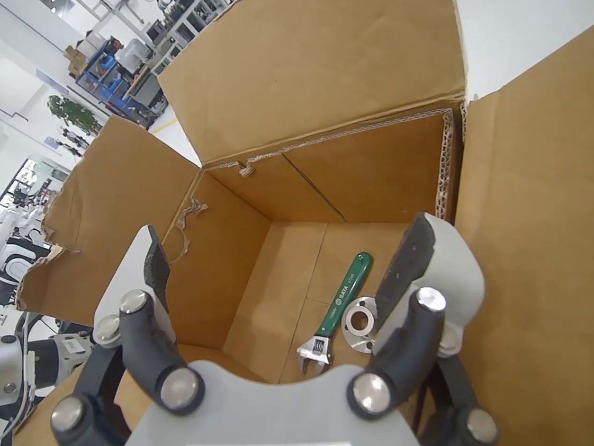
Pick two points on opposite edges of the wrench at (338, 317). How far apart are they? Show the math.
True size ~ 14.8 cm
Edges: (304, 372), (373, 262)
Size in the image = sqrt((373 - 304)**2 + (372 - 262)**2) = 130 px
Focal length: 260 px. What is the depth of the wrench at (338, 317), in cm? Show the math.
Distance from the camera = focal length * true size / size in the image = 260 * 14.8 / 130 = 29.6 cm
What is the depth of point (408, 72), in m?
0.148
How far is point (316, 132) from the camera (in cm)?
20.5
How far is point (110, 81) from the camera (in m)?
4.946
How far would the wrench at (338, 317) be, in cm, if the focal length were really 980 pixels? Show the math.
Distance from the camera = focal length * true size / size in the image = 980 * 14.8 / 130 = 111.6 cm
